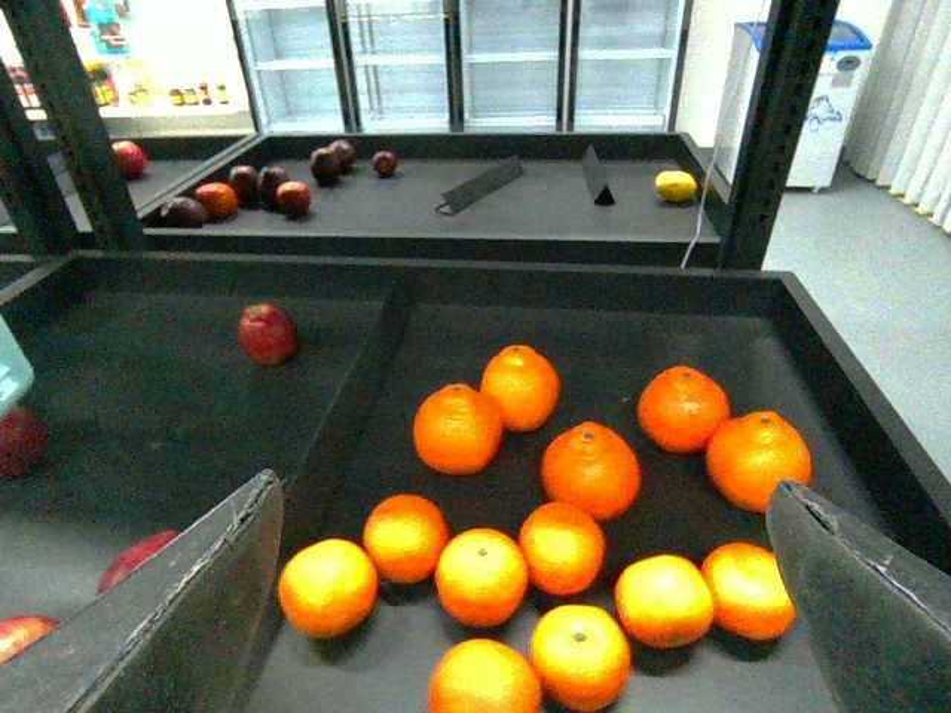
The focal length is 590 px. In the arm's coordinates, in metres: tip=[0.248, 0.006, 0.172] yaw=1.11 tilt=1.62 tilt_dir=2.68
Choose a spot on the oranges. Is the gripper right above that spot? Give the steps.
Oranges: at (479, 574)
Spot straight below the gripper: below the picture
Error right in the picture ≈ -0.015 m
Error up in the picture ≈ 0.267 m
Picture right, in the arm's axes = (cos(yaw), sin(yaw)) = (cos(1.11), sin(1.11)) = (0.445, 0.896)
Picture up, in the arm's axes = (-sin(yaw), cos(yaw)) = (-0.896, 0.445)
Move = error right · picture right + error up · picture up = -0.015 · (0.445, 0.896) + 0.267 · (-0.896, 0.445) = (-0.246, 0.105) m
Target = tip + move = (0.248, 0.006) + (-0.246, 0.105) = (0.002, 0.111) m
Length of the move = √((-0.246)² + 0.105²) = 0.267 m
Lined up (within 0.02 m)? 0.267 ≥ 0.02, so no
